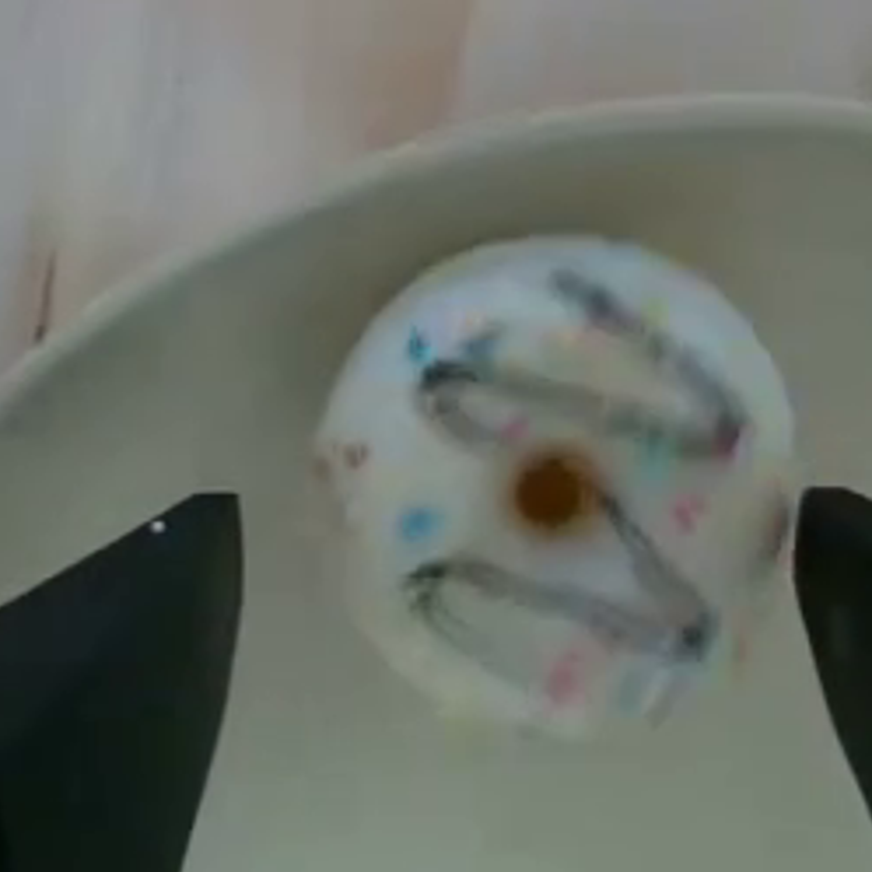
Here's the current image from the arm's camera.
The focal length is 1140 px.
> Quick one: is the tiny cream donut under 3 cm wide? Yes or no?
No.
> Give the depth of the tiny cream donut relative to the camera. [centimetres] Round it.
Approximately 11 cm.
